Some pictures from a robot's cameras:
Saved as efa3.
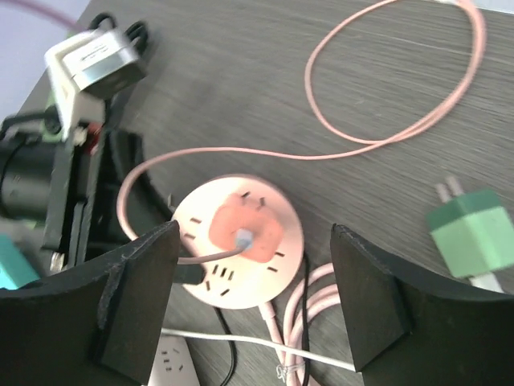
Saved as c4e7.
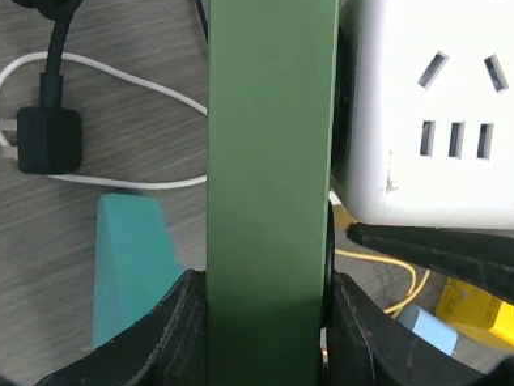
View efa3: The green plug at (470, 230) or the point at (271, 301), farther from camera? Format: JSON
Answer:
{"estimate": "point at (271, 301)"}
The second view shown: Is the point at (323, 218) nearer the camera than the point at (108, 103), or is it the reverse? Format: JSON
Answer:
{"estimate": "point at (323, 218)"}
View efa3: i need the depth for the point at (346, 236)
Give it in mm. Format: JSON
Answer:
{"estimate_mm": 123}
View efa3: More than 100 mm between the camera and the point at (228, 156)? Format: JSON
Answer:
{"estimate": true}
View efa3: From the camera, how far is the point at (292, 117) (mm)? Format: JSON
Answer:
{"estimate_mm": 298}
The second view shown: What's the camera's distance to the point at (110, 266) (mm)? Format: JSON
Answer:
{"estimate_mm": 246}
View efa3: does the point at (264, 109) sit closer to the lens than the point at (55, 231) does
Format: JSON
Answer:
{"estimate": false}
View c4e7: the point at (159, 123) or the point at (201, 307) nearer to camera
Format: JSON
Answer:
{"estimate": "point at (201, 307)"}
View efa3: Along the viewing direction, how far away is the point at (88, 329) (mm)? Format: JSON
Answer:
{"estimate_mm": 72}
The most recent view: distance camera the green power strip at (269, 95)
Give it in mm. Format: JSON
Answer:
{"estimate_mm": 113}
